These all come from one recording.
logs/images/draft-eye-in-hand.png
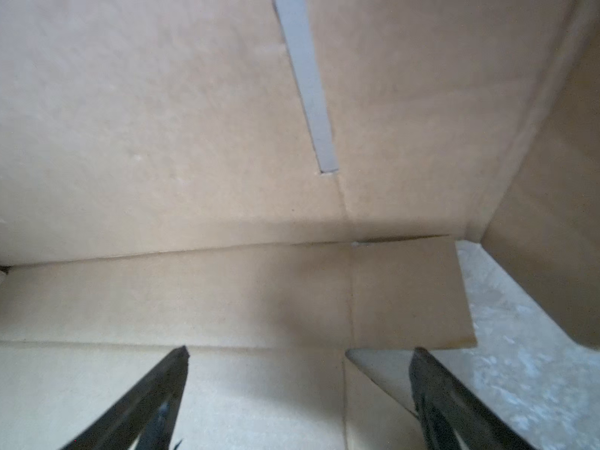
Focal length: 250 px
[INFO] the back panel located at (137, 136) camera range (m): 0.09
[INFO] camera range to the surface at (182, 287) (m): 0.16
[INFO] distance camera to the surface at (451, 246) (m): 0.12
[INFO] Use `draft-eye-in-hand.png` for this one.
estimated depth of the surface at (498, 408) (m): 0.10
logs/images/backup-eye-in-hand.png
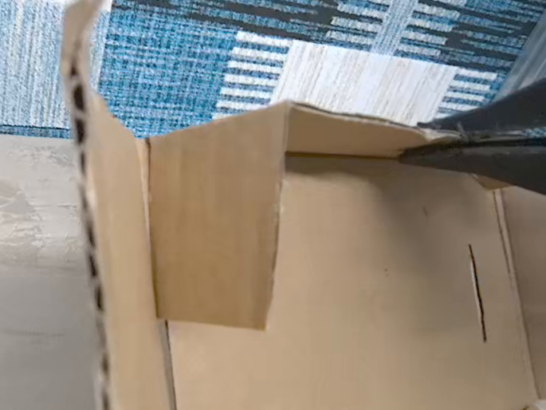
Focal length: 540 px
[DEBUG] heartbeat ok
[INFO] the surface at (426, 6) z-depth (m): 0.70
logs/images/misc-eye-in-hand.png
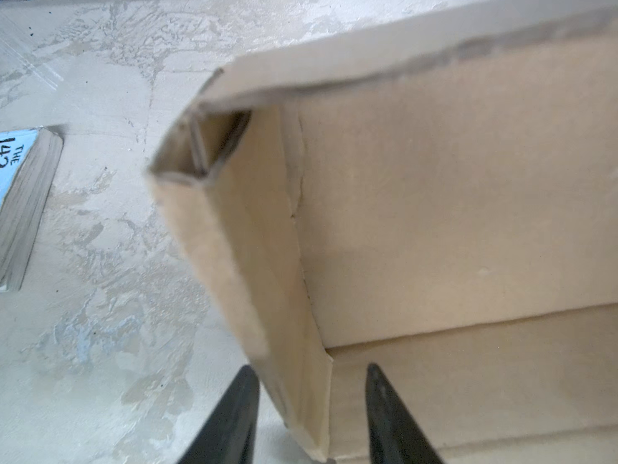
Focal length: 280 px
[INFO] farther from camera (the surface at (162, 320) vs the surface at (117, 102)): surface at (117, 102)
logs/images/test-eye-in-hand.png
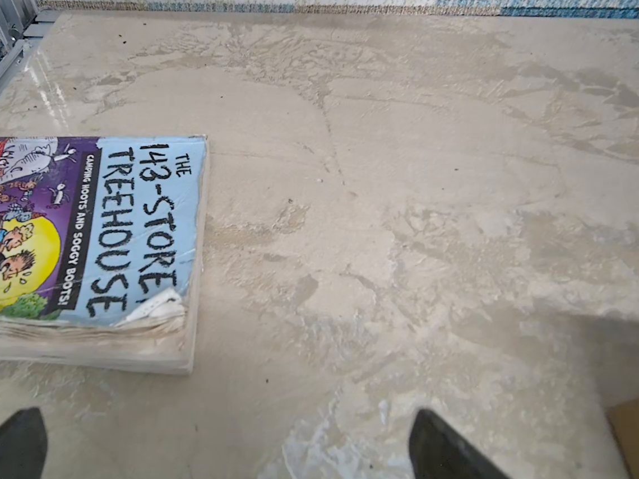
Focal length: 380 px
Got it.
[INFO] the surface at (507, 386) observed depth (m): 0.19
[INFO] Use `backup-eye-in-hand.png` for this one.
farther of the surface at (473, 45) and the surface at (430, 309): surface at (473, 45)
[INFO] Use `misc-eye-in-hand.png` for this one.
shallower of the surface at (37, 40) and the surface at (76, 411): surface at (76, 411)
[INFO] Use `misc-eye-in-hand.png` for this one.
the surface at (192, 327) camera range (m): 0.19
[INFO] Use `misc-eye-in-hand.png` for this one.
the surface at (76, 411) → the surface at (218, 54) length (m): 0.29
